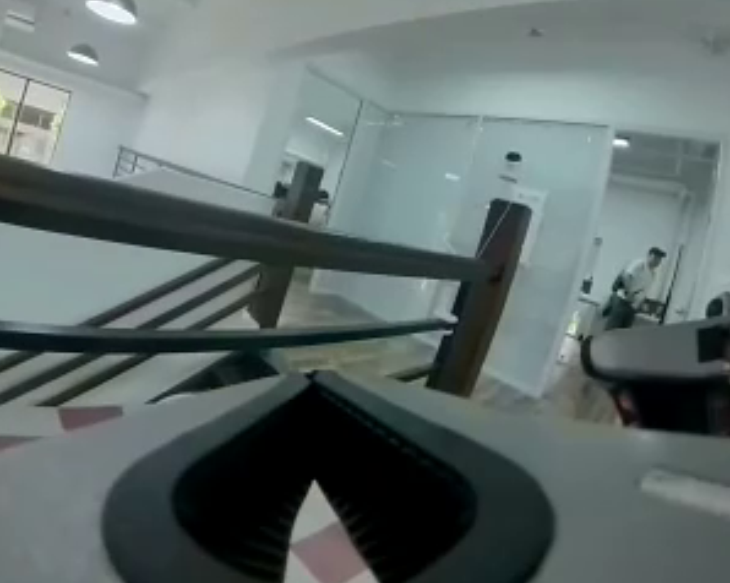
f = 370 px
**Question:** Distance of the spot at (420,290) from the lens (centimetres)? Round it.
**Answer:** 415 cm

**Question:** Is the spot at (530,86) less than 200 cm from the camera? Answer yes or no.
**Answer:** no

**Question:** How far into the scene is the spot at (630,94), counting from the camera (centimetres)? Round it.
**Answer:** 278 cm

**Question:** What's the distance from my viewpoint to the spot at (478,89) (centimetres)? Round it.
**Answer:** 366 cm

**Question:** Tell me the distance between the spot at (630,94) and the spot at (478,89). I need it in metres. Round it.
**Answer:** 1.55 m

